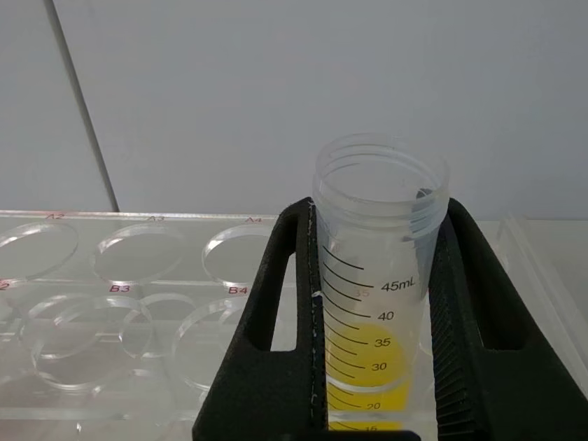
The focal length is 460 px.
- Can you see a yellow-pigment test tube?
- Yes
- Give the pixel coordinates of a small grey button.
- Can't see any small grey button
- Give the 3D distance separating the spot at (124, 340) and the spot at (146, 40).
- 14.5 centimeters
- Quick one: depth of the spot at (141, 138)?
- 26.8 centimeters
